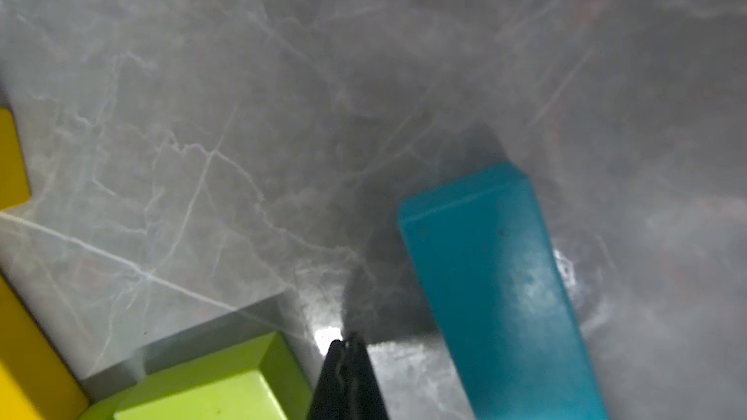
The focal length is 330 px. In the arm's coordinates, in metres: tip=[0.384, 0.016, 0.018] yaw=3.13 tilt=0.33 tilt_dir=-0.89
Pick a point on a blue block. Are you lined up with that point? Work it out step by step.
Blue block: pixel (505, 317)
Where the gripper would land: (341, 341)
Offset right in the image ≈ 0.041 m
Offset up in the image ≈ 0.023 m
Image right, in the arm's axes = (cos(yaw), sin(yaw)) = (cos(3.13), sin(3.13)) = (-1.000, 0.012)
Image up, in the arm's axes = (-sin(yaw), cos(yaw)) = (-0.012, -1.000)
Move = offset right × image right + offset up × image up = 0.041 × (-1.000, 0.012) + 0.023 × (-0.012, -1.000) = (-0.041, -0.023) m
New position = tip + move = (0.384, 0.016) + (-0.041, -0.023) = (0.343, -0.007) m
Length of the move = √((-0.041)² + (-0.023)²) = 0.047 m
Lined up (within 0.02 m)? 0.047 ≥ 0.02, so no
